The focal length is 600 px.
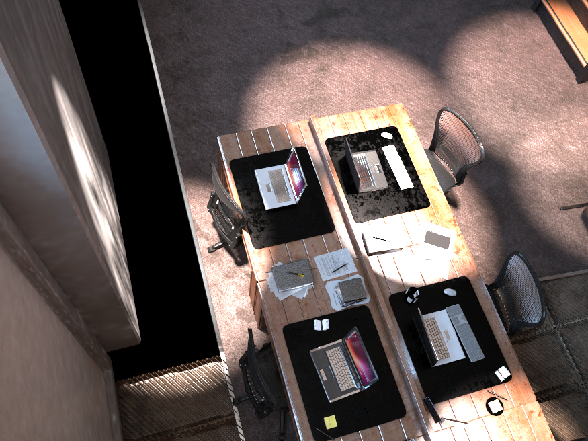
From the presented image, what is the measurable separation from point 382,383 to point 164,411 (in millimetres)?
1767

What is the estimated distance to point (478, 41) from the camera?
6.92 metres

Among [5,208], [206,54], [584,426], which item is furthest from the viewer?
[206,54]

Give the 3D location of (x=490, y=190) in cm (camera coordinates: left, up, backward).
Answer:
(-198, 30, -601)

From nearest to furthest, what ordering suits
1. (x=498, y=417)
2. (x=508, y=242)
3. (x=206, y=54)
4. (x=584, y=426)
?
1. (x=498, y=417)
2. (x=584, y=426)
3. (x=508, y=242)
4. (x=206, y=54)

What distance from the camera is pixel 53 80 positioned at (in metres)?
2.86

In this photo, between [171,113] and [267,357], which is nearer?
[267,357]

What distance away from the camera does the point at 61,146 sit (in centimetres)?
267

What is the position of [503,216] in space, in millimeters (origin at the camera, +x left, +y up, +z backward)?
(-2062, 37, -5887)

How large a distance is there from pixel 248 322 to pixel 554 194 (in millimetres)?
3351

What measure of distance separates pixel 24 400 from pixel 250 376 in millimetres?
2195

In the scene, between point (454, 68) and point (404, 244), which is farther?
point (454, 68)

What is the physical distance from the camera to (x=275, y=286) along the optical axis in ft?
14.9

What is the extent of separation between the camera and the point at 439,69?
6.67 metres

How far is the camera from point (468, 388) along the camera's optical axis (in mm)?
4338

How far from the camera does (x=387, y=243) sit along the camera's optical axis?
4744 mm

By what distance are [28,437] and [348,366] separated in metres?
2.40

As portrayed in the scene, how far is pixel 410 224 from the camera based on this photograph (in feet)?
16.1

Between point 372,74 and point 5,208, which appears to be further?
point 372,74

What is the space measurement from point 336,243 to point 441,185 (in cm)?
130

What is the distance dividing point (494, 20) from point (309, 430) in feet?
17.6

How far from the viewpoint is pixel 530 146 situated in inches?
248

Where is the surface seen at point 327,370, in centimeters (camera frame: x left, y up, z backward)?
(-24, -107, -428)
